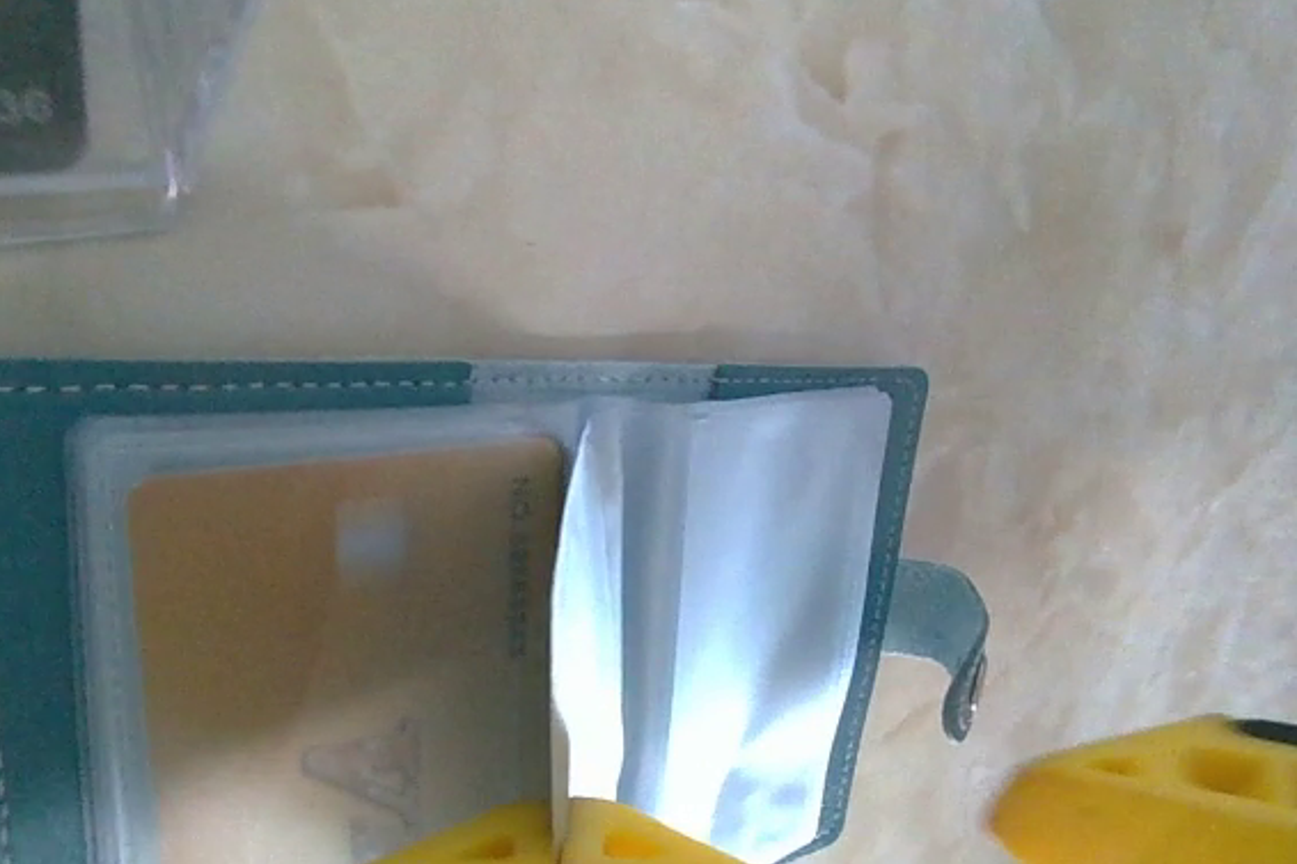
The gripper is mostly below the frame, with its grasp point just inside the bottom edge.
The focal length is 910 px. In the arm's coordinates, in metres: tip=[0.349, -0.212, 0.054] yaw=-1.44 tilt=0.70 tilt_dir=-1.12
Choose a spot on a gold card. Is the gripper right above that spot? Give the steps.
Gold card: at (335, 649)
Where the gripper would land: (408, 737)
Gap right in the picture ≈ -0.008 m
Gap up in the picture ≈ 0.014 m
Picture right, in the arm's axes = (cos(yaw), sin(yaw)) = (cos(-1.44), sin(-1.44)) = (0.130, -0.991)
Picture up, in the arm's axes = (-sin(yaw), cos(yaw)) = (0.991, 0.130)
Move = gap right × picture right + gap up × picture up = -0.008 × (0.130, -0.991) + 0.014 × (0.991, 0.130) = (0.013, 0.010) m
Target = tip + move = (0.349, -0.212) + (0.013, 0.010) = (0.362, -0.202) m
Distance to move = √(0.013² + 0.010²) = 0.016 m
Lined up (within 0.02 m)? 0.016 < 0.02, so yes
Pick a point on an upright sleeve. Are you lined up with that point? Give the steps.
Upright sleeve: at (590, 613)
Where the gripper would land: (408, 737)
Gap right in the picture ≈ 0.026 m
Gap up in the picture ≈ 0.013 m
Picture right, in the arm's axes = (cos(yaw), sin(yaw)) = (cos(-1.44), sin(-1.44)) = (0.130, -0.991)
Picture up, in the arm's axes = (-sin(yaw), cos(yaw)) = (0.991, 0.130)
Move = gap right × picture right + gap up × picture up = 0.026 × (0.130, -0.991) + 0.013 × (0.991, 0.130) = (0.016, -0.024) m
Target = tip + move = (0.349, -0.212) + (0.016, -0.024) = (0.365, -0.236) m
Distance to move = √(0.016² + (-0.024)²) = 0.029 m
Lined up (within 0.02 m)? 0.029 ≥ 0.02, so no
